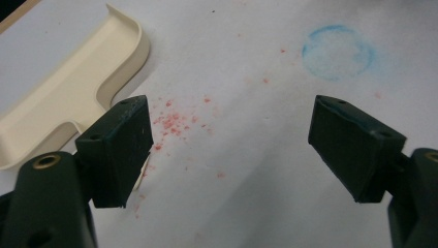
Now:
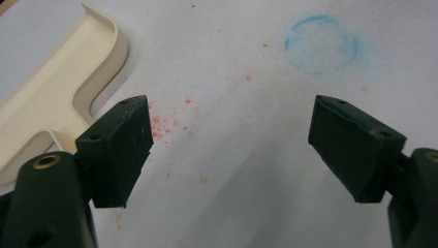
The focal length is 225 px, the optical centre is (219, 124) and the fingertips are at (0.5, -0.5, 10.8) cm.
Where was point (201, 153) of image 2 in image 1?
[219, 150]
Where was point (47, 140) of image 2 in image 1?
[71, 130]
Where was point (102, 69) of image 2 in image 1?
[126, 66]
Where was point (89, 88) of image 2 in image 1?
[112, 83]
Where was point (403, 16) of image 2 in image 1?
[417, 28]
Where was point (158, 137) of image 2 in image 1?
[177, 133]
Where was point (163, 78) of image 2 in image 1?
[183, 77]
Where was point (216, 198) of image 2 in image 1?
[232, 193]
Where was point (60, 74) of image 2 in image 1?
[83, 70]
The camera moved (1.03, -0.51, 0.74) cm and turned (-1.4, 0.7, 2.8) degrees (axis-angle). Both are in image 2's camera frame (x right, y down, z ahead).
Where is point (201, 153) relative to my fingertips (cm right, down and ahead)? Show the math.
Match in image 1: (219, 150)
Lens distortion: small
Without the rotation = (219, 150) rotated by (1.4, -0.7, -2.8) degrees = (217, 144)
Shift in x = 217 − 201 = 16 px
Pixels from centre = 217 − 219 = -2 px
Depth = (focal length × move right − pixels from centre × move ahead) / shift = (225 × 1.03 − (-2) × 0.74) / 16 = (231.75 − (-1.48)) / 16 = 233.23 / 16 = 14.6 cm
Right of the camera = (x − centre x) × depth / focal length = (201 − 219) × 14.6 / 225 = -1.2 cm
Down from the camera = (y − centre y) × depth / focal length = (153 − 124) × 14.6 / 225 = 1.9 cm
Offset = (right, down, depth) − fingertips = (-1.2, 1.9, 14.6) − (0.5, -0.5, 10.8) = (-1.7, 2.4, 3.8) cm
Between the fingers? no
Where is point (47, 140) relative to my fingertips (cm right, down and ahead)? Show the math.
Match in image 1: (71, 130)
Lens distortion: small
Without the rotation = (71, 130) rotated by (1.4, -0.7, -2.8) degrees = (67, 132)
Shift in x = 67 − 47 = 20 px
Pixels from centre = 67 − 219 = -152 px
Depth = (focal length × move right − pixels from centre × move ahead) / shift = (225 × 1.03 − (-152) × 0.74) / 20 = (231.75 − (-112.48)) / 20 = 344.23 / 20 = 17.2 cm
Right of the camera ≈ -13.3 cm
Down from the camera ≈ 1.2 cm
Offset = (right, down, depth) − fingertips = (-13.3, 1.2, 17.2) − (0.5, -0.5, 10.8) = (-13.8, 1.7, 6.4) cm
Between the fingers? no
